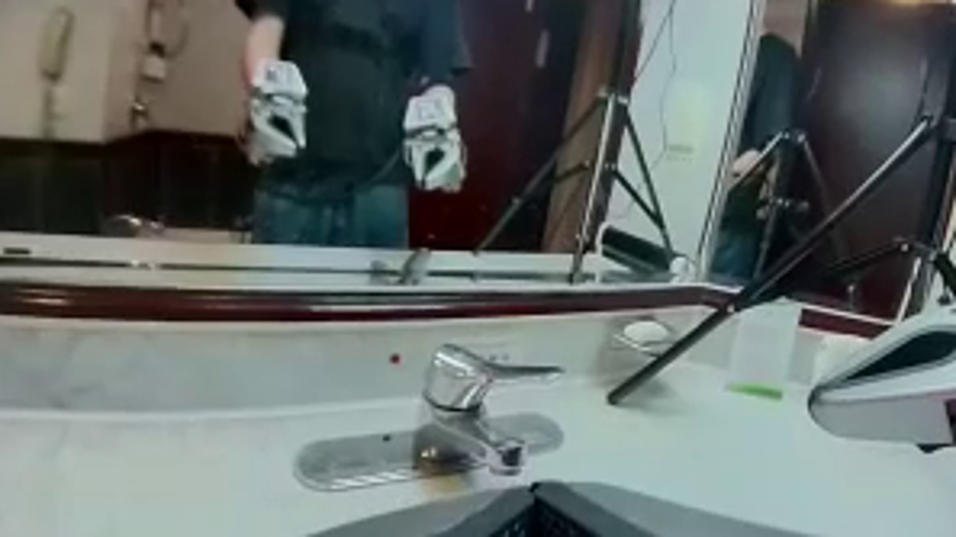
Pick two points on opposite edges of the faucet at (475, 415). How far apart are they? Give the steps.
Physical span ≈ 8.1 cm
Edge pixels: (461, 455), (495, 365)
Span in pixels = sqrt((495 - 461)^2 + (455 - 365)^2) = 96 px
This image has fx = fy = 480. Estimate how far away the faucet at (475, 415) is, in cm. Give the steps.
Distance = focal length * physical span / span in pixels = 480 * 8.1 / 96 = 40.5 cm
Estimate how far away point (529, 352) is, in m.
0.587
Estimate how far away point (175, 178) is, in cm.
179.9
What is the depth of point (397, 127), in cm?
109.0
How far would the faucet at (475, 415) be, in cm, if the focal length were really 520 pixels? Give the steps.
Distance = focal length * physical span / span in pixels = 520 * 8.1 / 96 = 43.9 cm
